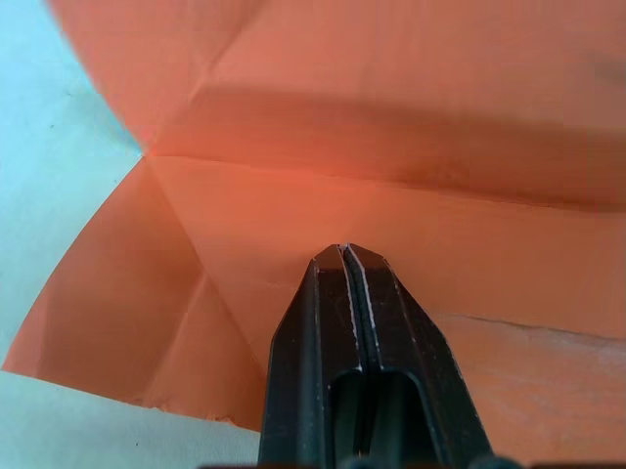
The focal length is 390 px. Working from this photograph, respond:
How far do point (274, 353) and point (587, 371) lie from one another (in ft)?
0.26

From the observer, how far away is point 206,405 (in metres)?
0.09

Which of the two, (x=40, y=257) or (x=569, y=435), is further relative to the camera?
(x=40, y=257)

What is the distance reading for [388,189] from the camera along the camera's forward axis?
108 mm

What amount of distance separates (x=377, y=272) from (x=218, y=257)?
4.9cm

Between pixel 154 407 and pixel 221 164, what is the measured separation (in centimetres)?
6.9

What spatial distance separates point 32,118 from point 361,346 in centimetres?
17.5

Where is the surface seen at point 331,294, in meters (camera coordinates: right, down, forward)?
(0.003, 0.011, 0.071)

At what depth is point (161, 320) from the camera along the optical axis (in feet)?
0.32

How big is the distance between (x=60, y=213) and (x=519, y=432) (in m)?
0.15

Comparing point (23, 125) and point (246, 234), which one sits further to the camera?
point (23, 125)

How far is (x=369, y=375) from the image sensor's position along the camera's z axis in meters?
0.06

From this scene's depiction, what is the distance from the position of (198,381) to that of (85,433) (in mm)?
33

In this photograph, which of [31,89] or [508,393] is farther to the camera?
[31,89]

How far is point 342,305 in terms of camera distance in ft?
0.23

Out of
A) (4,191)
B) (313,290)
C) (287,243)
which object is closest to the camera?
(313,290)

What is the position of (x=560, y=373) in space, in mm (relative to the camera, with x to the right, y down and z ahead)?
(59, 34, 91)

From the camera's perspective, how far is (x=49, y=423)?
97 millimetres

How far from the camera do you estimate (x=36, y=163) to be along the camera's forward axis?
5.87 inches

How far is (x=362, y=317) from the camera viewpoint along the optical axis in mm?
67

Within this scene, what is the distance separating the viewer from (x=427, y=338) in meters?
0.07

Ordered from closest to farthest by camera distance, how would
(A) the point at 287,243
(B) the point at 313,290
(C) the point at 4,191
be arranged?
1. (B) the point at 313,290
2. (A) the point at 287,243
3. (C) the point at 4,191

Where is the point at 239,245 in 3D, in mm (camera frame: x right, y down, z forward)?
(-21, 3, 107)
